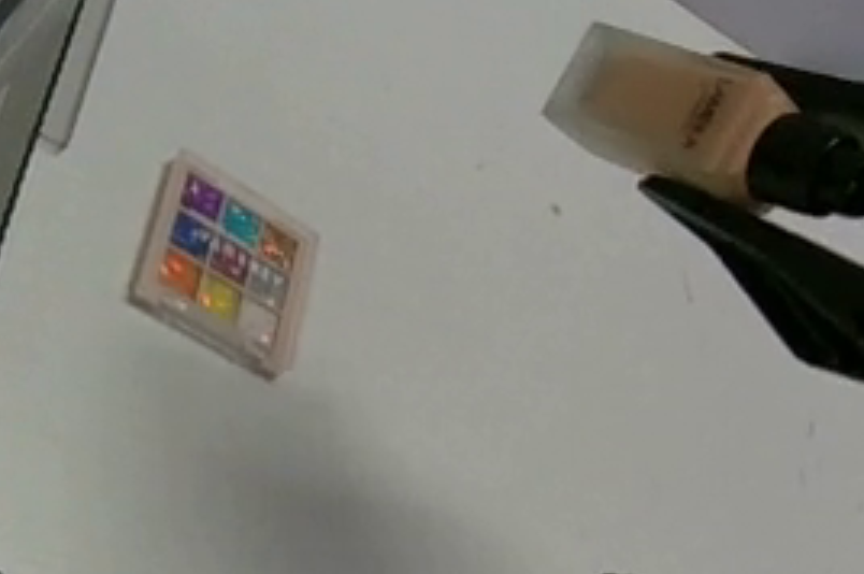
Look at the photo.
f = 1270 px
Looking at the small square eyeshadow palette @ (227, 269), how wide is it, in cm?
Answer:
~7.4 centimeters
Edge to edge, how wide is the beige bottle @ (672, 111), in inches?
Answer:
~1.3 inches
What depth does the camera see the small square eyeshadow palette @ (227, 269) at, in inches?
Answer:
~19.9 inches
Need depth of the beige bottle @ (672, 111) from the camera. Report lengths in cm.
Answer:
~34.2 centimeters
